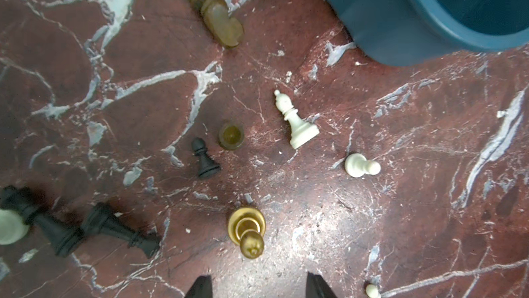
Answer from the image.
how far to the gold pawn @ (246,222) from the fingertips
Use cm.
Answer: The gold pawn @ (246,222) is 4.8 cm away.
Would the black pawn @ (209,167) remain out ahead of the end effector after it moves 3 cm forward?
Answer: Yes.
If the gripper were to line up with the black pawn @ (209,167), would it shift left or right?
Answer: Left!
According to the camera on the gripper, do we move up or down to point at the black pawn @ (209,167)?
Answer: Go up.
